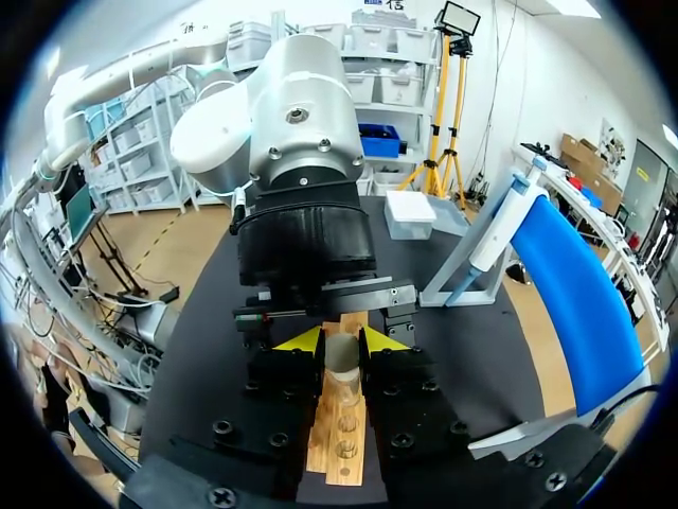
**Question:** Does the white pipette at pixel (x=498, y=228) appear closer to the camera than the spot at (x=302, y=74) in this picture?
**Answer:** no

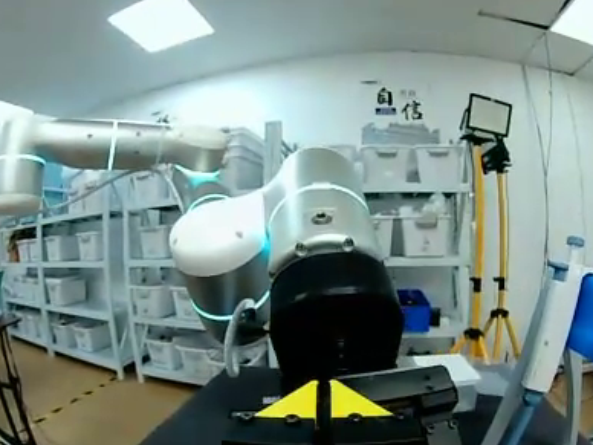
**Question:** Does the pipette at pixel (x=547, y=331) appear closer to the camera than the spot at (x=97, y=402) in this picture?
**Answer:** yes

